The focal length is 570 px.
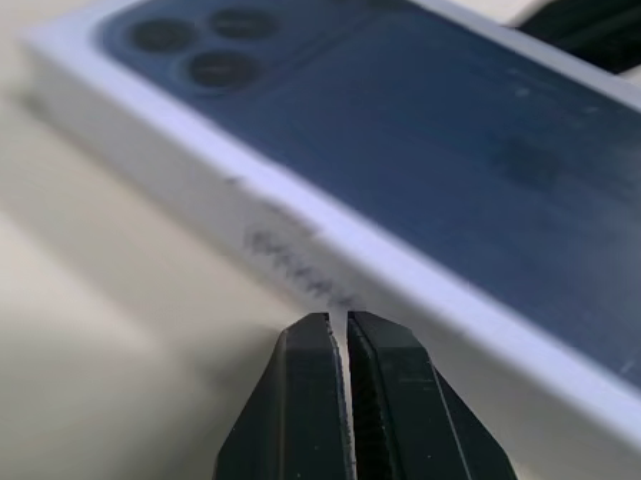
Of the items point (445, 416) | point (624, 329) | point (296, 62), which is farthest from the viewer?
point (296, 62)

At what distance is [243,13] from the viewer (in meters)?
0.142

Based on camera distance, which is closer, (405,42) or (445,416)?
(445,416)

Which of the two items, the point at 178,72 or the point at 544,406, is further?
the point at 178,72

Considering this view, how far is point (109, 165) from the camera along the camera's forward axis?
141mm

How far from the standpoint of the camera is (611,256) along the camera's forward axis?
0.104 m

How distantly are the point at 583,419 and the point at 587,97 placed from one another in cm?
8.3

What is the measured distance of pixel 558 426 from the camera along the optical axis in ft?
0.294

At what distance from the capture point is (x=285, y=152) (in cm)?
11.0

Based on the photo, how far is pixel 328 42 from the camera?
5.47 inches

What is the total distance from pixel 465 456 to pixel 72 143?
0.415ft

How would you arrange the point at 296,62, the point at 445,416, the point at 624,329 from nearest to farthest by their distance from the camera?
the point at 445,416, the point at 624,329, the point at 296,62

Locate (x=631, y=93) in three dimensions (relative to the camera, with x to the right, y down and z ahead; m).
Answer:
(0.074, -0.035, 0.140)

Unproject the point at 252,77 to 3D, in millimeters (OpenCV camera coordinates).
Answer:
(-15, -35, 125)

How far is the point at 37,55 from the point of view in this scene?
0.131 meters

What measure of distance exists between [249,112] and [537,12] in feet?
0.390

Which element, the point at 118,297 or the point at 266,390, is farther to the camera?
the point at 118,297

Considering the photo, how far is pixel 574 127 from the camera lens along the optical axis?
0.130 m

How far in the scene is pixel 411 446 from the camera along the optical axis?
6.1cm

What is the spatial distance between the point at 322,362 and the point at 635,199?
79 mm

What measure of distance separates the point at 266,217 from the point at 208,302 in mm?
27

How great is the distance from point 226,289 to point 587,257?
7.2cm

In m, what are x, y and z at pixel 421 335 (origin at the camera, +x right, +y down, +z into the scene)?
(0.017, 0.016, 0.097)
